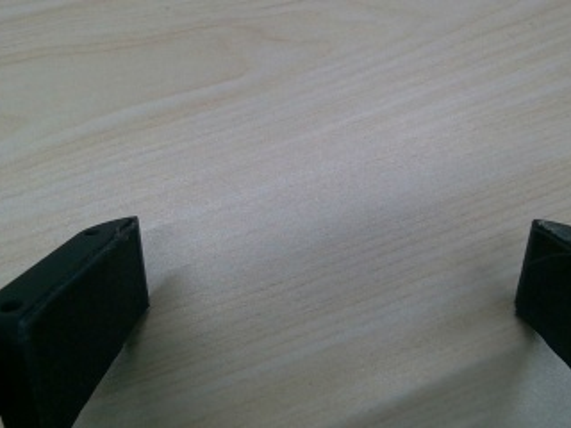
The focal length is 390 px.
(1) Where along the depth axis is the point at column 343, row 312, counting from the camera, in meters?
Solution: 0.106 m
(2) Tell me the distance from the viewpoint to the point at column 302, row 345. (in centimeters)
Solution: 10.3 cm
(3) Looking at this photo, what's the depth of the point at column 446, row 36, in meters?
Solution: 0.148 m
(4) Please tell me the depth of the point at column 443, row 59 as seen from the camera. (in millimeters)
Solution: 143 mm
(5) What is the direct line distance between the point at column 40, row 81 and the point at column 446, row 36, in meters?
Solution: 0.154 m
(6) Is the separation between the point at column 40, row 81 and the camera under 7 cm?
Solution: no
